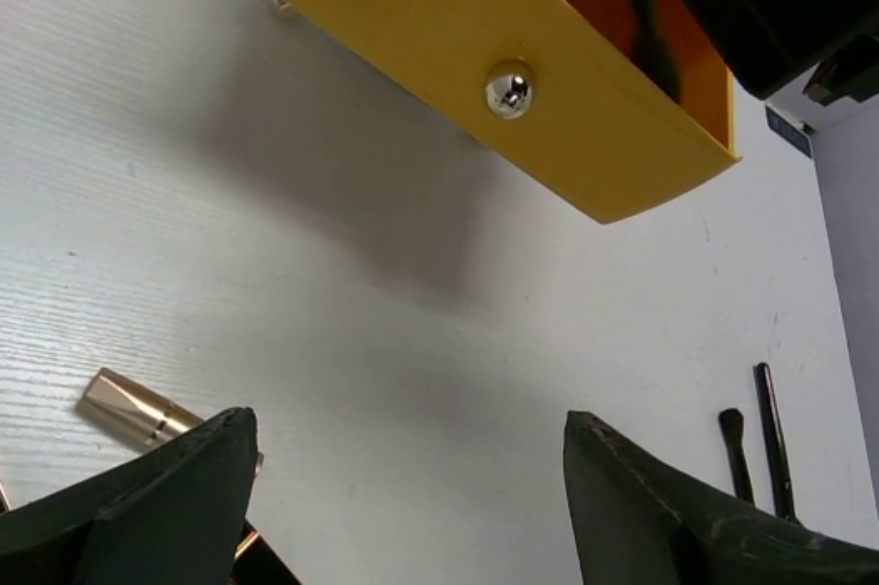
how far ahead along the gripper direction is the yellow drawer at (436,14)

approx. 17.9 centimetres

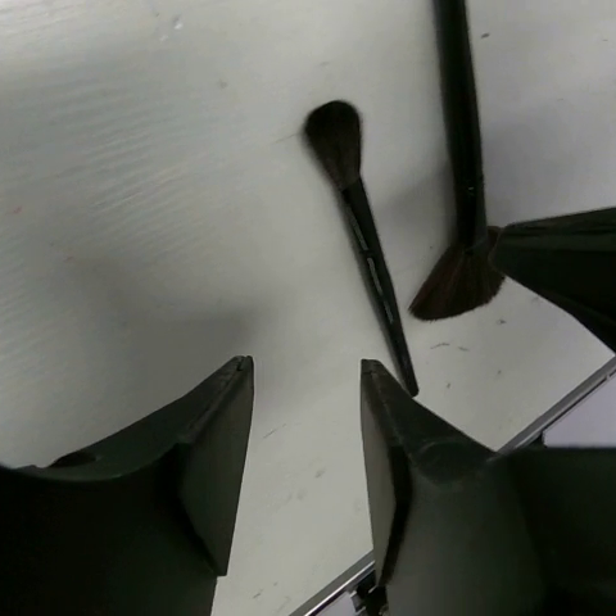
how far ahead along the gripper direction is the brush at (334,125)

approx. 9.4 centimetres

